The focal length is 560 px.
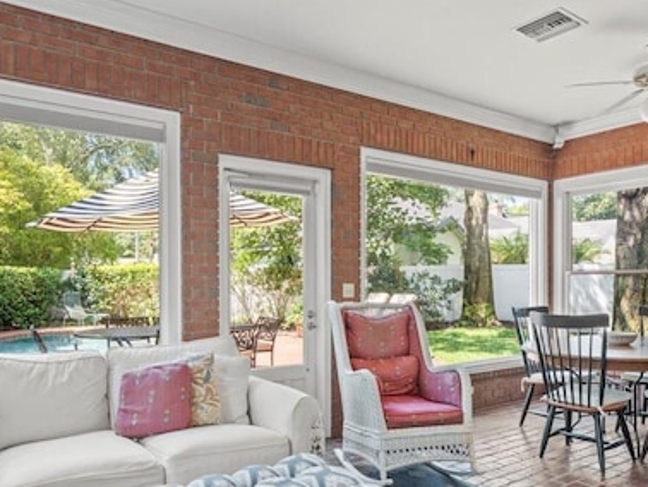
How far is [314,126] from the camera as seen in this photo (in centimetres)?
435

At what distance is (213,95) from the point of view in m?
3.82

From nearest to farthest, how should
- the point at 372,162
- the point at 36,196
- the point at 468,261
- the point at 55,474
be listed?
the point at 55,474
the point at 36,196
the point at 372,162
the point at 468,261

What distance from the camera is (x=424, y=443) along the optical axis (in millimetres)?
3276

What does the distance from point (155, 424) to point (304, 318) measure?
183 centimetres

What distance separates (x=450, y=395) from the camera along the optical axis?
3.48m

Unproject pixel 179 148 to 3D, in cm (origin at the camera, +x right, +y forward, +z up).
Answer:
(-96, 365, 62)

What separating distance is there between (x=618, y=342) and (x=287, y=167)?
2.70 metres

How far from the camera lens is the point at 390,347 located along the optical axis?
3.78 metres

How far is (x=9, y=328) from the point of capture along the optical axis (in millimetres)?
3123

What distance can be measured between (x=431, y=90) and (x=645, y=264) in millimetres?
2714

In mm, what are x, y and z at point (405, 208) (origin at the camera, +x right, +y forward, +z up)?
(729, 5148, 312)

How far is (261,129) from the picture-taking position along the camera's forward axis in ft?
13.3

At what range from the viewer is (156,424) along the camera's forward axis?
2683mm

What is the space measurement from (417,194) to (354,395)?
235 cm

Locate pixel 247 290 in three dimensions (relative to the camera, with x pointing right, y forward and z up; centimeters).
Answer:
(-57, 408, -35)

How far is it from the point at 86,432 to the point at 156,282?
1.15 metres

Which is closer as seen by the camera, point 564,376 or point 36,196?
point 36,196

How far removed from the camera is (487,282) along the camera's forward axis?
577 centimetres

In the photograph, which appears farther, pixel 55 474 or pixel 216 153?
pixel 216 153

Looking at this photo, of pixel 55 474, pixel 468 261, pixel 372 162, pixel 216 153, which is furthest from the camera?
pixel 468 261

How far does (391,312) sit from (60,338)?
219 centimetres

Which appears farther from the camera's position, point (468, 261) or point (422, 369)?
point (468, 261)
